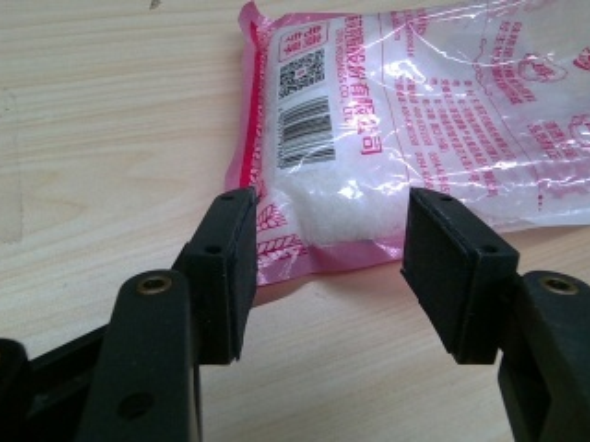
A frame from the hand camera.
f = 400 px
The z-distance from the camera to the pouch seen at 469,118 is fifteen centimetres.
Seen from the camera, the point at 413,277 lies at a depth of ten centimetres.
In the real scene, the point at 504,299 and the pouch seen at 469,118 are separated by ten centimetres, point to point.
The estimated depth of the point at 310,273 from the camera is fifteen centimetres.
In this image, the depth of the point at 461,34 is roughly sixteen centimetres.
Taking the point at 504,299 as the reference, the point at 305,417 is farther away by five centimetres.
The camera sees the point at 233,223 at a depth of nine centimetres.
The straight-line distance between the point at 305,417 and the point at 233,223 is eight centimetres.
